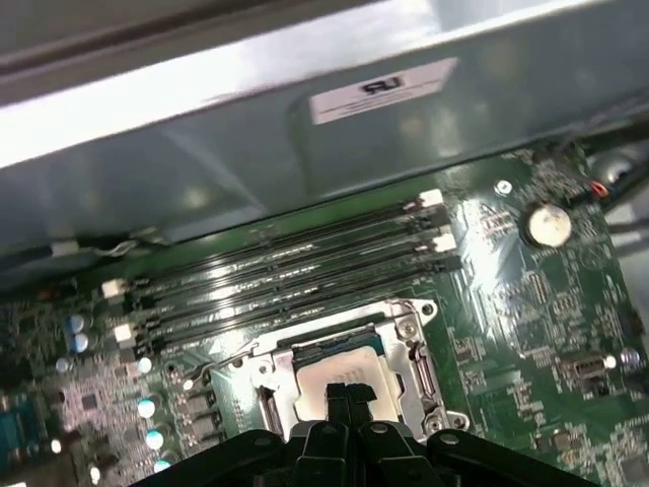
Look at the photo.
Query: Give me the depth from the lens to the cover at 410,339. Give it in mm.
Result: 186 millimeters.
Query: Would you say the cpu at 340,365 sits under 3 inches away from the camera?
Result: No.
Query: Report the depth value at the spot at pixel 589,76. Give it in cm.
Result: 11.6 centimeters.
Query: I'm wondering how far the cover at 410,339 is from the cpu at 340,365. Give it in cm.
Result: 3.5 centimeters.
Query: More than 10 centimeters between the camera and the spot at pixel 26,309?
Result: Yes.
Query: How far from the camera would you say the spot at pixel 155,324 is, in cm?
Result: 18.9 centimeters.
